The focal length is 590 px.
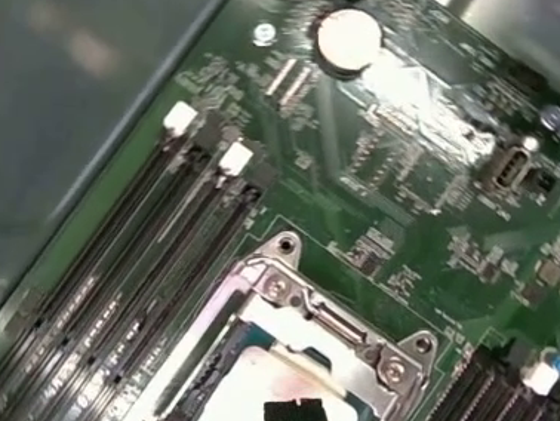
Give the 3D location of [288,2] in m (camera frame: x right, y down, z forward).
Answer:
(0.003, -0.069, 0.193)

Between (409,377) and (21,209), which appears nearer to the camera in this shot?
(21,209)

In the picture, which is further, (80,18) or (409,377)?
(409,377)

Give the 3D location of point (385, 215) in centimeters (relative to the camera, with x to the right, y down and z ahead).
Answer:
(3.5, 0.2, 19.6)

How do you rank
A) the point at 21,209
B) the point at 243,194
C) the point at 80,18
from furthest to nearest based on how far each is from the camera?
the point at 243,194
the point at 21,209
the point at 80,18

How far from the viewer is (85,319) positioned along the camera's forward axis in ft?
0.61

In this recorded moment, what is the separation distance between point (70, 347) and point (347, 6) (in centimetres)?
14.1

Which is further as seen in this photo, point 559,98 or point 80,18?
point 559,98

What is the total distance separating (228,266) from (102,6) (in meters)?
0.10

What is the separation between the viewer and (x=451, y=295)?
0.20 metres

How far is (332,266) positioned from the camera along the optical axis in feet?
0.64

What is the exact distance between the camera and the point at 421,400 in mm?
194

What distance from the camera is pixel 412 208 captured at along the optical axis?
0.20 m

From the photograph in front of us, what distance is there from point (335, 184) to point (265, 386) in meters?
0.07

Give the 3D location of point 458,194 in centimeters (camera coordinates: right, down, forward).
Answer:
(5.9, -0.5, 19.8)

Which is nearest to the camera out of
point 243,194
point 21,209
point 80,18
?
point 80,18

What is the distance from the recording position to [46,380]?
0.610 ft

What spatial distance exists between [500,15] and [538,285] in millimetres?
97

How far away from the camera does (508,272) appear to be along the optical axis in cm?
19.9

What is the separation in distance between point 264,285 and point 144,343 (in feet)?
0.14

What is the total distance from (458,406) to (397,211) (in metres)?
0.07

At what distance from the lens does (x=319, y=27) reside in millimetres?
191

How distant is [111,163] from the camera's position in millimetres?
187
